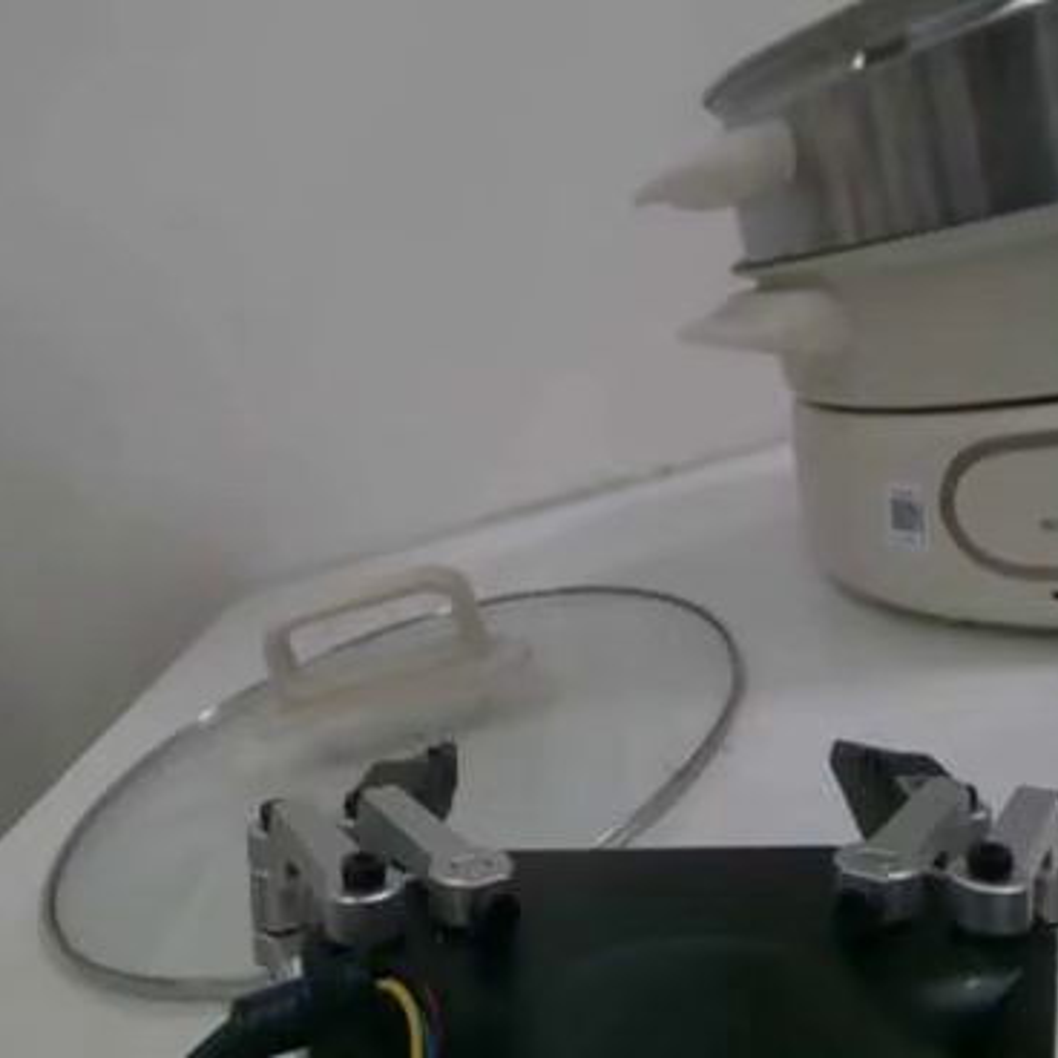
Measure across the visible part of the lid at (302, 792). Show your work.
Real span: about 29.3 cm
Endpoints: (46, 893), (724, 628)
Span in the image = sqrt((724 - 46)^2 + (893 - 628)^2) = 728 px
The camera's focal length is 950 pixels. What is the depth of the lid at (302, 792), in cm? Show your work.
Distance = focal length * real span / span in the image = 950 * 29.3 / 728 = 38.2 cm
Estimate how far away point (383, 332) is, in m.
0.702
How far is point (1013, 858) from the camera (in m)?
0.151
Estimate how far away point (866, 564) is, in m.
0.383
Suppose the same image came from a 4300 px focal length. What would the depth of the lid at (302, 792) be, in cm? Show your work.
Distance = focal length * real span / span in the image = 4300 * 29.3 / 728 = 173.1 cm
